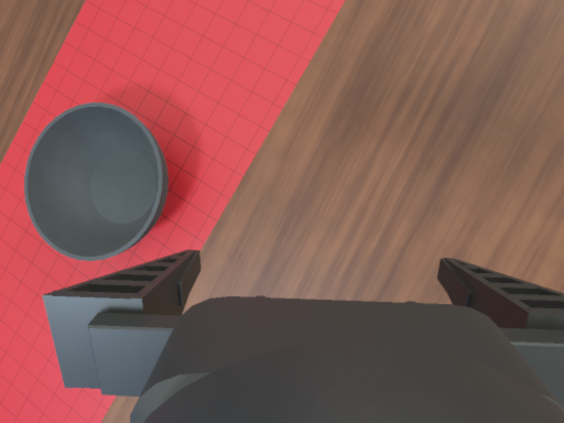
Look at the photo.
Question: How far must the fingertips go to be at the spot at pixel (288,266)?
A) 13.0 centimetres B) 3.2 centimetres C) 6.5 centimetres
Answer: A)

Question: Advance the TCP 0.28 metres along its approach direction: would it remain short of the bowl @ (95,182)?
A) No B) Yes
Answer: A)

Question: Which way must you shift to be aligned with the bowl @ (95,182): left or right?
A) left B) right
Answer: A)

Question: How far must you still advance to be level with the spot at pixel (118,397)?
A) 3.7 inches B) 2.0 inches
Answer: A)

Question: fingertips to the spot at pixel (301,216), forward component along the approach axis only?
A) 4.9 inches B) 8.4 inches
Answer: A)

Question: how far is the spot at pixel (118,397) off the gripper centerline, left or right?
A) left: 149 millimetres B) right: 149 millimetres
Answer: A)

